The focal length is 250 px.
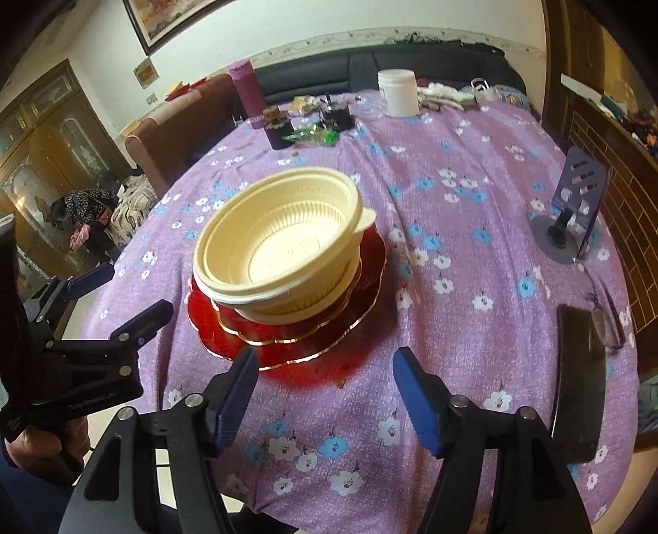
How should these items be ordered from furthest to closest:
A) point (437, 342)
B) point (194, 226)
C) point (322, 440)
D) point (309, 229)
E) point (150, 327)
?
1. point (194, 226)
2. point (309, 229)
3. point (437, 342)
4. point (322, 440)
5. point (150, 327)

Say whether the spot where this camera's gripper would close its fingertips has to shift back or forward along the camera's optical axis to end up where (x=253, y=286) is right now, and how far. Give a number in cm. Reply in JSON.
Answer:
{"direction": "forward", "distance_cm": 2.0}

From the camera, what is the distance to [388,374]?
0.194m

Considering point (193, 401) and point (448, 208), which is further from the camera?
point (448, 208)

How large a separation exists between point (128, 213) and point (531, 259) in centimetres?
235.6

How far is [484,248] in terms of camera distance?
0.239 m

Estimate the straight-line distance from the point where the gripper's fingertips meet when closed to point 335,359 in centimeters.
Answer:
9.1

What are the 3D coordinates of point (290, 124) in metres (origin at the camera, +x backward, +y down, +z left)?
(-0.450, -0.331, 0.072)

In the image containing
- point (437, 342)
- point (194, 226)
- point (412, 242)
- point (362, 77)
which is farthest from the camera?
point (362, 77)

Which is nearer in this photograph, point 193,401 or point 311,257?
point 193,401

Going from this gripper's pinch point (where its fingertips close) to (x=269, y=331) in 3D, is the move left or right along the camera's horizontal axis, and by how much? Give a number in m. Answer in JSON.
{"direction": "left", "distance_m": 0.050}

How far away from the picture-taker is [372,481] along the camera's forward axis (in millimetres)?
146

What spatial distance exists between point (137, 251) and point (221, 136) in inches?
52.31

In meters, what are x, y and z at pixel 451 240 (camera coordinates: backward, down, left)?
(-0.256, -0.048, -0.142)

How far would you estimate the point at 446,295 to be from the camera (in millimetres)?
223

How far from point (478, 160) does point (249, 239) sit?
36.4cm

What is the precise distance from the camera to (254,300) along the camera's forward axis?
0.154 metres

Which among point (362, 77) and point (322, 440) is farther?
point (362, 77)

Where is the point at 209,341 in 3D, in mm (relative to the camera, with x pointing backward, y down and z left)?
(-206, 52, 104)

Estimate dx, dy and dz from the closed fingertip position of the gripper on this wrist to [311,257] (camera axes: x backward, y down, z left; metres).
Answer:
(-0.021, -0.052, 0.009)

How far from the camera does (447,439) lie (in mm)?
61

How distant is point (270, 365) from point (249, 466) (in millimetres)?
98

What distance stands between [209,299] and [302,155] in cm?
33.0

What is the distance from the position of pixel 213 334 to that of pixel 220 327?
1.3 centimetres

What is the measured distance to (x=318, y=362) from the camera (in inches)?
8.56

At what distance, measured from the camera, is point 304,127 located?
1.489ft

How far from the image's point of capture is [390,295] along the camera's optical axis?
0.742 ft
